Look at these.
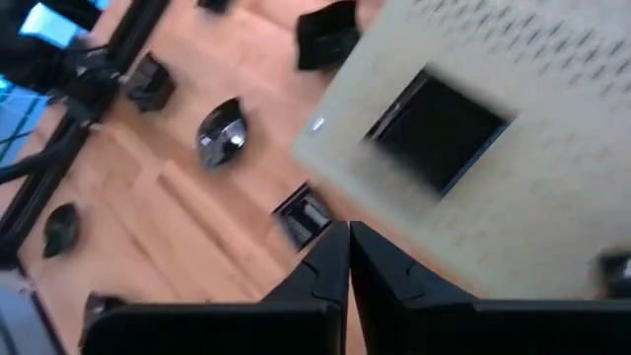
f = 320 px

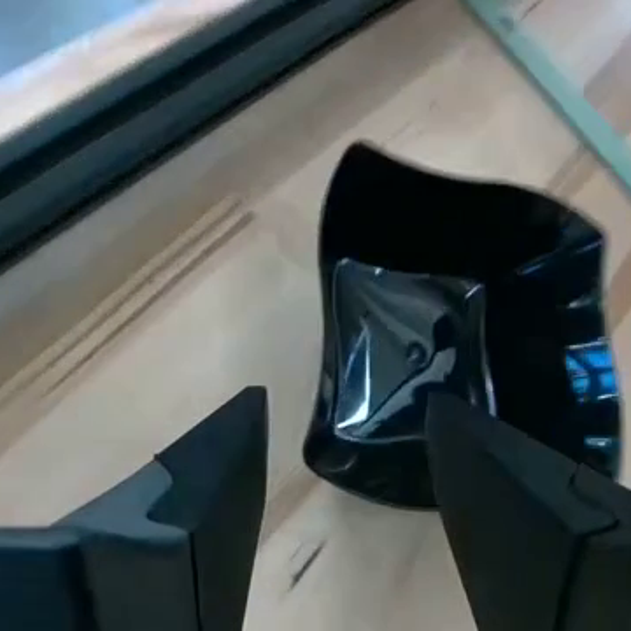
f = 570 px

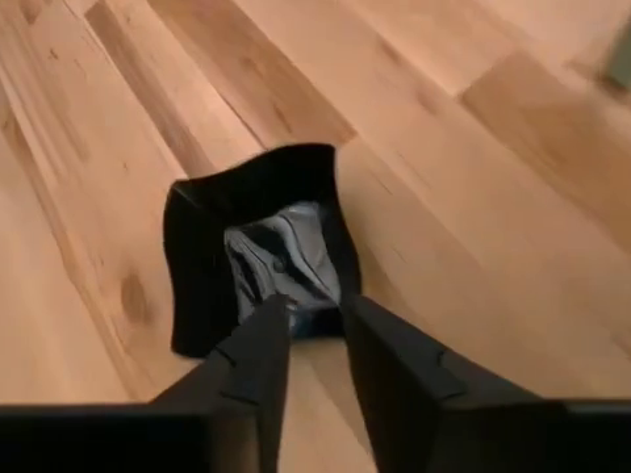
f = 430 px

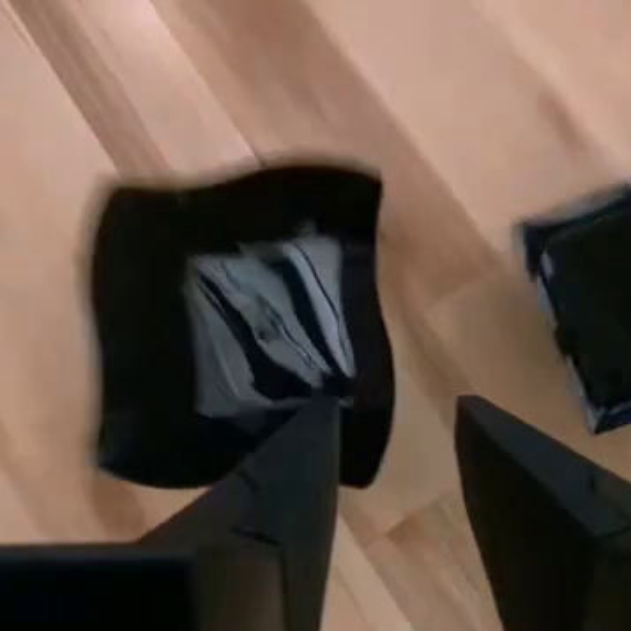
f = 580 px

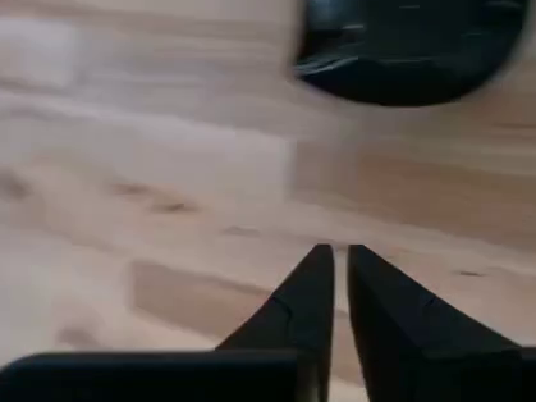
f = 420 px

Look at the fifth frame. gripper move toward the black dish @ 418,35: Right: 3.4 cm / up: 5.5 cm / forward: 7.9 cm
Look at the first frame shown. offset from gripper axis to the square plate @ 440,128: Right: 6.0 cm / up: 1.7 cm
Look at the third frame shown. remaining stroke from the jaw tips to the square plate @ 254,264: 7.7 cm
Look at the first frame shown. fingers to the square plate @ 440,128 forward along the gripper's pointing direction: 9.3 cm
